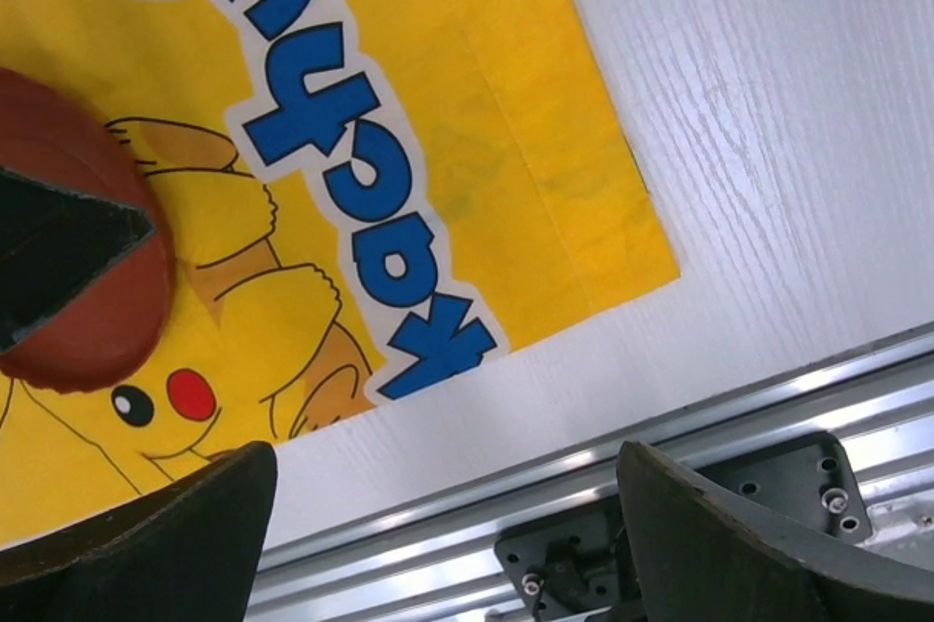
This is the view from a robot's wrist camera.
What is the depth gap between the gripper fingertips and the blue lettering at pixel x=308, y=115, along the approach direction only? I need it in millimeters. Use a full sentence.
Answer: The gripper's remaining advance to be level with the blue lettering at pixel x=308, y=115 is 193 mm.
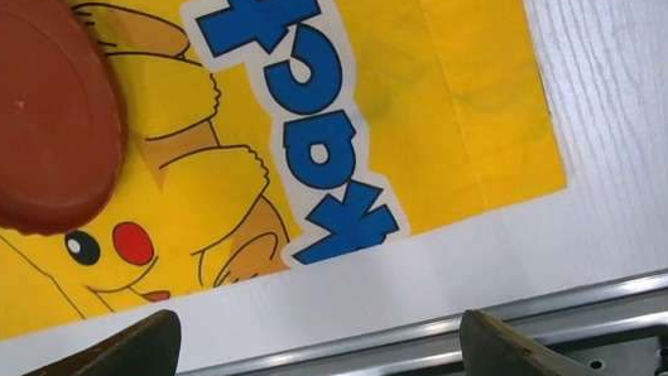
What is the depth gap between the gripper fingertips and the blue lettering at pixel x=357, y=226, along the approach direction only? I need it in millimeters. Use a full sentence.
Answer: The gripper's remaining advance to be level with the blue lettering at pixel x=357, y=226 is 131 mm.
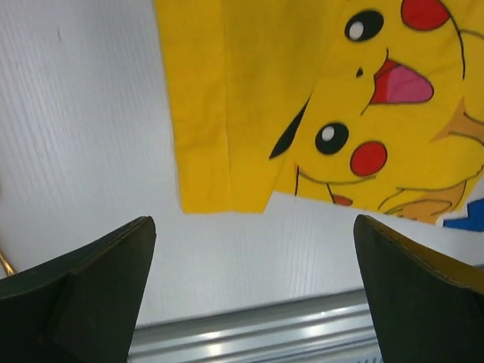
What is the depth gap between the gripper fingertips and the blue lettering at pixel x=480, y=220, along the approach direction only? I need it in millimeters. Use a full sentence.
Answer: The gripper's remaining advance to be level with the blue lettering at pixel x=480, y=220 is 118 mm.
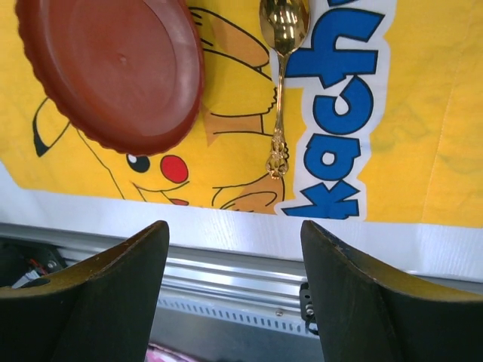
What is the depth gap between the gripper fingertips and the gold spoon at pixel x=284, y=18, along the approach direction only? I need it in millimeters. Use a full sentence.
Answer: The gripper's remaining advance to be level with the gold spoon at pixel x=284, y=18 is 133 mm.
